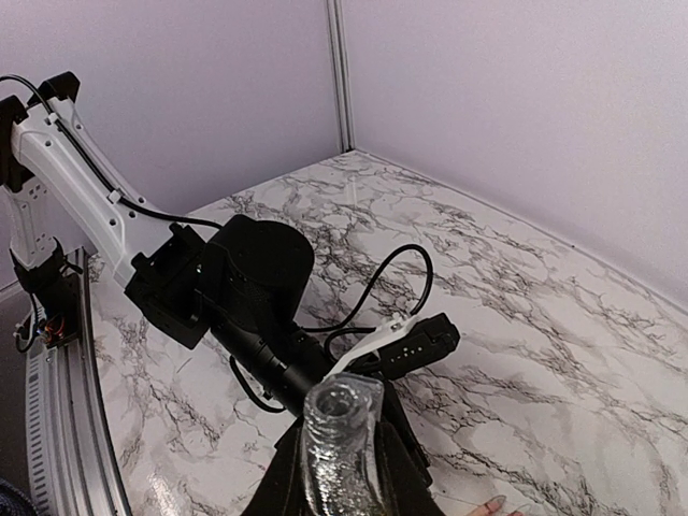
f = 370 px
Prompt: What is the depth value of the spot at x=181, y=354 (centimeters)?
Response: Approx. 44.2 cm.

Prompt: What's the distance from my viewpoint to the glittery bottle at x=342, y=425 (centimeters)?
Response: Approx. 7.7 cm.

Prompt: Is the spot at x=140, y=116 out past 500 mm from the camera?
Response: Yes.

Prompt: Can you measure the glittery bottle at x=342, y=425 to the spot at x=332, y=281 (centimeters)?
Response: Approx. 45.5 cm.

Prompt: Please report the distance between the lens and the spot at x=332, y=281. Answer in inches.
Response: Approx. 21.0 in.

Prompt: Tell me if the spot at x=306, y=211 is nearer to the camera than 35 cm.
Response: No.

